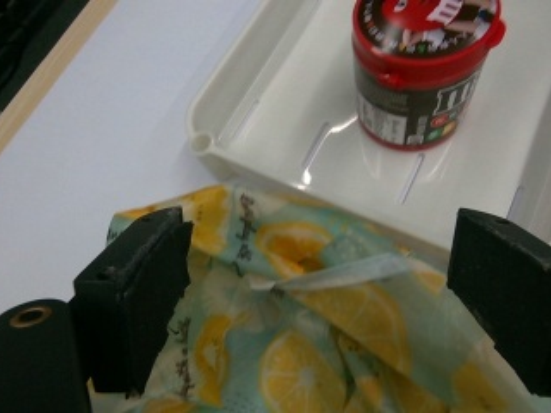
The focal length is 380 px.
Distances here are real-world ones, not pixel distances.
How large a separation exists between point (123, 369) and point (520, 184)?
0.216 m

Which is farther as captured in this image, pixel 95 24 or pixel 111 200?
pixel 95 24

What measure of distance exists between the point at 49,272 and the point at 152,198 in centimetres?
9.0

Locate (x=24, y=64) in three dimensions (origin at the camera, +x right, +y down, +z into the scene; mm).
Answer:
(-1071, -608, 1616)

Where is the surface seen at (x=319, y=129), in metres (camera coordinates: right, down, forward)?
(0.030, -0.051, 0.250)

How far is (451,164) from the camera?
0.218 meters

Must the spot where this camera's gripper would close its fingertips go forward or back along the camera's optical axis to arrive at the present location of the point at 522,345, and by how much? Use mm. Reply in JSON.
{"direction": "back", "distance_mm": 42}

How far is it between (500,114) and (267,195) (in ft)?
0.543

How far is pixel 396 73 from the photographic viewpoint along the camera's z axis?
167 mm

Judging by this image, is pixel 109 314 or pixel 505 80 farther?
pixel 505 80

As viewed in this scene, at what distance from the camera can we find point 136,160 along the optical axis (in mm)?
288

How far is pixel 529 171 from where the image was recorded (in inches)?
8.03

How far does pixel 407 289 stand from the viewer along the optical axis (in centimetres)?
12.5

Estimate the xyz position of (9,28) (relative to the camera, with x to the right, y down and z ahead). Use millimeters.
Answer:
(-1218, -816, 1733)

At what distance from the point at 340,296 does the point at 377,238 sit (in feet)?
0.085

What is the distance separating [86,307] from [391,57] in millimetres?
153

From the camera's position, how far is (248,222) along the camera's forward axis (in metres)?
0.150

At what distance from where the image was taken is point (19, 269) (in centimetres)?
27.5

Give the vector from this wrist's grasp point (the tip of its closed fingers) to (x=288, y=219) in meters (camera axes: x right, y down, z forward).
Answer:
(-0.008, -0.003, 0.030)

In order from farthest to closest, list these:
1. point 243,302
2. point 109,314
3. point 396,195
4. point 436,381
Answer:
point 396,195 → point 243,302 → point 436,381 → point 109,314

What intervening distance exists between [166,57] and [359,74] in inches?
7.93

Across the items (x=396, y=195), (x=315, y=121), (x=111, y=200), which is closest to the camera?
(x=396, y=195)

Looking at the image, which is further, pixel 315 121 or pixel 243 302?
pixel 315 121

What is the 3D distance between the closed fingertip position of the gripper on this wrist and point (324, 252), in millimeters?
27

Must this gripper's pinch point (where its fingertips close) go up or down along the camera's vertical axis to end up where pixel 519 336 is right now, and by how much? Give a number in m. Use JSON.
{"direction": "down", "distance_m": 0.018}

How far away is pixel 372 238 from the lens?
0.446 feet

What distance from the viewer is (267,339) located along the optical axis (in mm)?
204
